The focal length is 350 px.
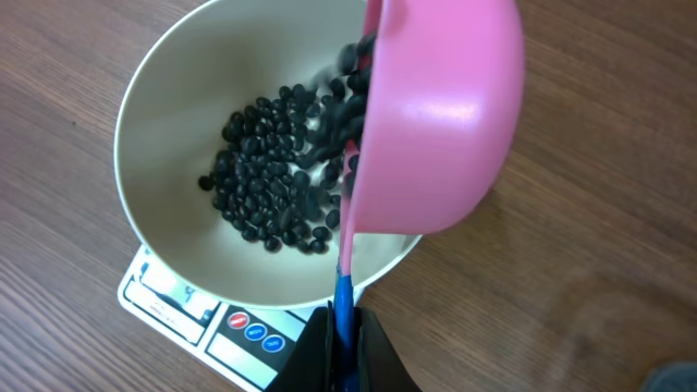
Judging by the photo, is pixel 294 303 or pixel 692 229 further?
pixel 692 229

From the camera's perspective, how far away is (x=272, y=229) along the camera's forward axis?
222 millimetres

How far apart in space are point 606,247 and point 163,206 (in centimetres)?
29.5

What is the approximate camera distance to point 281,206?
8.82 inches

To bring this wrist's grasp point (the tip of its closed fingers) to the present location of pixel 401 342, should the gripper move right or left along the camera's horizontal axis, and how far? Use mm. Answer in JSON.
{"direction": "right", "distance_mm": 40}

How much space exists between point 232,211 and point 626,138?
11.48 inches

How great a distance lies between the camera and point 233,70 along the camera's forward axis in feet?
0.74

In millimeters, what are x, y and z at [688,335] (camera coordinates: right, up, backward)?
(233, -95, -238)

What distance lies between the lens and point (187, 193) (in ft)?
0.71

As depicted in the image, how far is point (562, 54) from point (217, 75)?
26.2cm

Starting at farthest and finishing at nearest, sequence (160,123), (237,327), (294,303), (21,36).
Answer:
(21,36), (237,327), (160,123), (294,303)

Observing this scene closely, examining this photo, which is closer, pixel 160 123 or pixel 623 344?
pixel 160 123

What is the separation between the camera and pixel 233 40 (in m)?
0.21

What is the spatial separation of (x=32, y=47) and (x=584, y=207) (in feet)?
1.56

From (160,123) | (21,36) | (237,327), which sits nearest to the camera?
(160,123)

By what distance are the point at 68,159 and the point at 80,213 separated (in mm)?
48

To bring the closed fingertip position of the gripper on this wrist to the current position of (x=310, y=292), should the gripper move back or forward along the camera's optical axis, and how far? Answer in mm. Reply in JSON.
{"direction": "forward", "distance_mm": 77}

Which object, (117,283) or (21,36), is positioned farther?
(21,36)

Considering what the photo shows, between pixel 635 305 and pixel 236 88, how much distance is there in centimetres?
31.1

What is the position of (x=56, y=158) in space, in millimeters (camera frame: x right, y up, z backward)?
(-240, 31, -290)

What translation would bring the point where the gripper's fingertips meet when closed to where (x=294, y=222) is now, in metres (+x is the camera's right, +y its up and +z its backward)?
(-0.031, 0.018, -0.128)

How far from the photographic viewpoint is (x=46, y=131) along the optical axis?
0.29 metres

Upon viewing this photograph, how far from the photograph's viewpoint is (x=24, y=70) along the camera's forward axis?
0.31 m

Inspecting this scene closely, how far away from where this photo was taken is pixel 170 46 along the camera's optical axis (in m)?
0.19

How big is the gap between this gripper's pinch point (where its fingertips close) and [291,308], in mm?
66

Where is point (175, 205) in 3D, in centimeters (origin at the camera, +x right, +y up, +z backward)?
(-9.8, -0.6, -20.3)

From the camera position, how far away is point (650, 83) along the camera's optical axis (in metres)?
0.27
